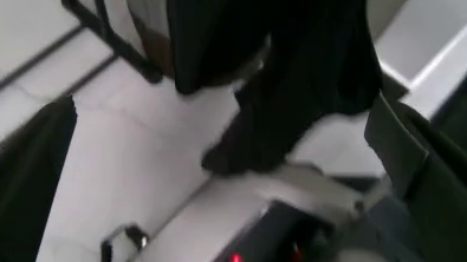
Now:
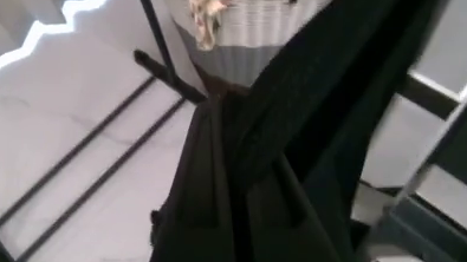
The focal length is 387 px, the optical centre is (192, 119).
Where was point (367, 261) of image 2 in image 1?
out of view
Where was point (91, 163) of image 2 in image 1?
out of view
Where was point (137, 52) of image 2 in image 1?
out of view
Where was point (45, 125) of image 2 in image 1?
out of view
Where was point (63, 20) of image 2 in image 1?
out of view
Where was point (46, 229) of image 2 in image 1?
out of view
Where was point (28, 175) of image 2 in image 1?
out of view
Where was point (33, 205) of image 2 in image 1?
out of view
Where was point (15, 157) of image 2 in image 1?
out of view
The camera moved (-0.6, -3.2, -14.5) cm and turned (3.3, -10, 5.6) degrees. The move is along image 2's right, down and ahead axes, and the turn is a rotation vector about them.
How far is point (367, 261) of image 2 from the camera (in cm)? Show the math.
Same point in image 1: out of view, so can't triangulate
Depth ≈ 46.1 cm
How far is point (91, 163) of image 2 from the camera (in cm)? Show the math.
Same point in image 1: out of view, so can't triangulate
Depth ≈ 116.1 cm
